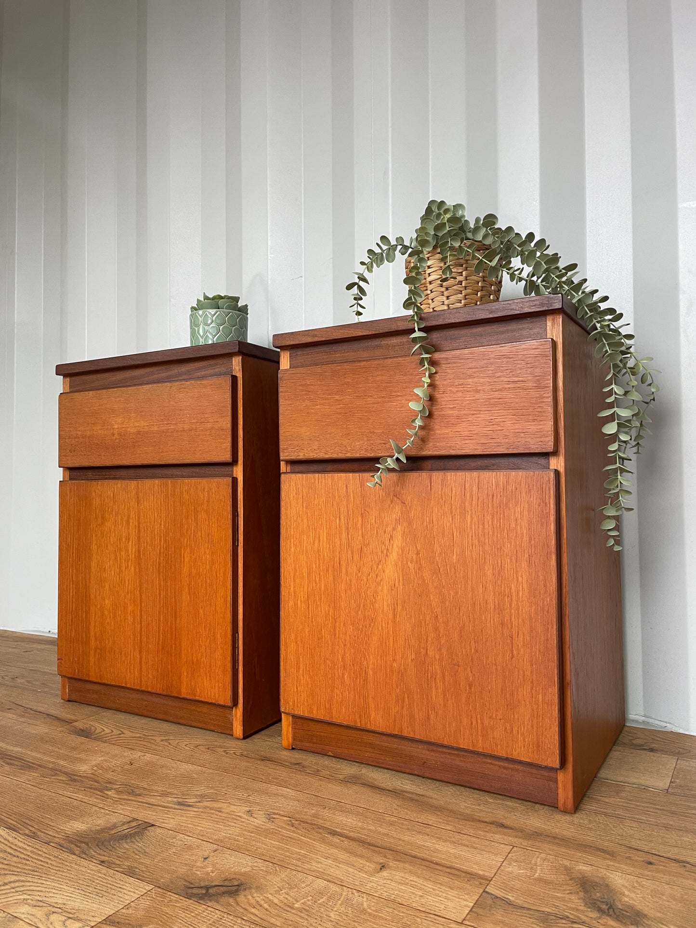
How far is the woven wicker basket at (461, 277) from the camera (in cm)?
104.9
